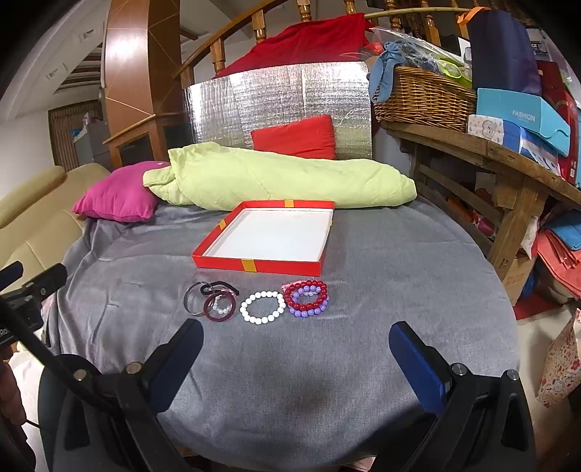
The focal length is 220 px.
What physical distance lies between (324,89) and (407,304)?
42.23 inches

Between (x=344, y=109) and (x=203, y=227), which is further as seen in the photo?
(x=344, y=109)

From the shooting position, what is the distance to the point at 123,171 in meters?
0.69

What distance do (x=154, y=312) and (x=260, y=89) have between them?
1113mm

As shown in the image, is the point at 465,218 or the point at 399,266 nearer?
the point at 399,266

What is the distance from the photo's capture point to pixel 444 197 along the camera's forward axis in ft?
3.12

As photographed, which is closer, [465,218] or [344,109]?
[465,218]

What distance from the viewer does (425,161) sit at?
967 mm

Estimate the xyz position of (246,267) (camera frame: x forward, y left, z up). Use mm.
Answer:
(403, 88, -22)

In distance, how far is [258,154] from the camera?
633 millimetres

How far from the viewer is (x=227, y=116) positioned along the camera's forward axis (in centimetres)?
99.7

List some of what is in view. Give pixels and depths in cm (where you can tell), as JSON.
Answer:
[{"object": "white bead bracelet", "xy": [262, 307]}, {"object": "green quilt", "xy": [276, 180], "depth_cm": 57.6}, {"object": "wicker basket", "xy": [421, 98], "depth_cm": 51.7}, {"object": "silver foil panel", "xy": [280, 102], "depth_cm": 94.4}, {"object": "shallow red box", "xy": [254, 265], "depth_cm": 39.5}]

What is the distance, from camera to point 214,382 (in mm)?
239

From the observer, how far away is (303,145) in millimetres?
981

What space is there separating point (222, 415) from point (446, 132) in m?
0.73

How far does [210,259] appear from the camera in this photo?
0.42 m

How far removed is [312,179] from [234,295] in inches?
14.49

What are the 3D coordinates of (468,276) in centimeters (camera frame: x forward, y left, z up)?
(33.7, -33.9, -4.0)
